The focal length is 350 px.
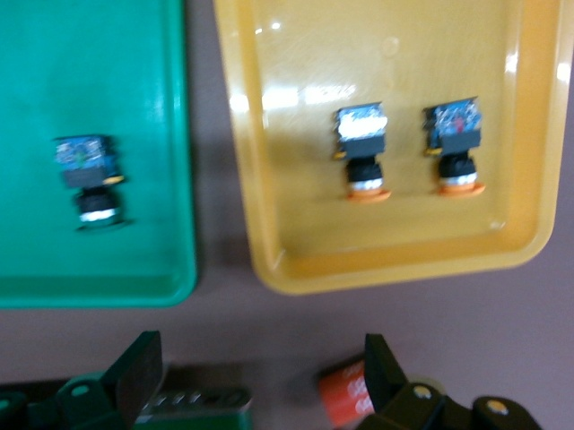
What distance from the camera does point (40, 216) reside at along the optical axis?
30.1 cm

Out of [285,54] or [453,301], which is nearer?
[285,54]

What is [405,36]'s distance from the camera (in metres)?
0.280

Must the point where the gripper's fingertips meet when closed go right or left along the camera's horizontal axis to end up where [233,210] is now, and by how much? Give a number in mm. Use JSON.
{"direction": "left", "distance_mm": 39}

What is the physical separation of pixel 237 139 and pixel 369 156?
0.348ft

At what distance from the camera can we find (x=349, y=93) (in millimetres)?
289

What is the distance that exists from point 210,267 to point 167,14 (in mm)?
208

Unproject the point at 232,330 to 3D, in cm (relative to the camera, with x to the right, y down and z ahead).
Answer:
(-5.6, 11.2, 34.0)

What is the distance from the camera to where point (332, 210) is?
0.314 metres

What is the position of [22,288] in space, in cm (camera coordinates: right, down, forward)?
(-23.6, 6.3, 30.4)

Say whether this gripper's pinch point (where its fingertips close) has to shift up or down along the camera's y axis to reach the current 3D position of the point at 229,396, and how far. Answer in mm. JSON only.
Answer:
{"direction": "down", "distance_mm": 96}

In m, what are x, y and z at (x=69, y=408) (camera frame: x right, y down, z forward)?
(-0.063, 0.055, 0.098)

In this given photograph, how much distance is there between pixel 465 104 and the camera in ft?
0.896

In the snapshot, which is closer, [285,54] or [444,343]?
[285,54]

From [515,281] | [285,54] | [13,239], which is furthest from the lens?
[515,281]

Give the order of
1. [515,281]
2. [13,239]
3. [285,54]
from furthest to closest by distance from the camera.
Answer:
[515,281] > [13,239] > [285,54]

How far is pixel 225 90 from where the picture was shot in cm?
28.3

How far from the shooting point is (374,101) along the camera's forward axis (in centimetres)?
29.2

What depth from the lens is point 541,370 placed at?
372mm

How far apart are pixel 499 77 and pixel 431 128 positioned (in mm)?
75

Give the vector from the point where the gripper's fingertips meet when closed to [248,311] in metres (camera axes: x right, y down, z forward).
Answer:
(-0.028, 0.032, 0.172)

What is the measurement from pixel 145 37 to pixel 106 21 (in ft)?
0.101

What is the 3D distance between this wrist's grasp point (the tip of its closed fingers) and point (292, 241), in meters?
0.160

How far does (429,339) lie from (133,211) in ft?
1.031

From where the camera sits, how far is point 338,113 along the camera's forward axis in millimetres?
275

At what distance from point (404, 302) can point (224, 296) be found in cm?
17.5

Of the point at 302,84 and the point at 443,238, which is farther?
the point at 443,238
